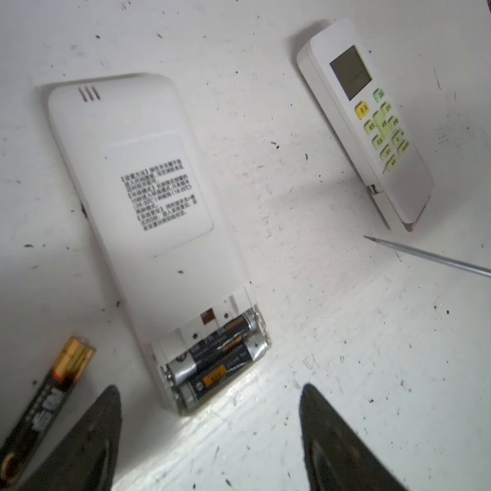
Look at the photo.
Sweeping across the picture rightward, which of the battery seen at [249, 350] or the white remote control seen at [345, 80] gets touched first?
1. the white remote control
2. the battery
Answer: 2
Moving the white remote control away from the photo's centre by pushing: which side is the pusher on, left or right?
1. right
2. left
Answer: 2
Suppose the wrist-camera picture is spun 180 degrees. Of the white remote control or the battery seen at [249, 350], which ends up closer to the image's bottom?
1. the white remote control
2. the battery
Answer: 1
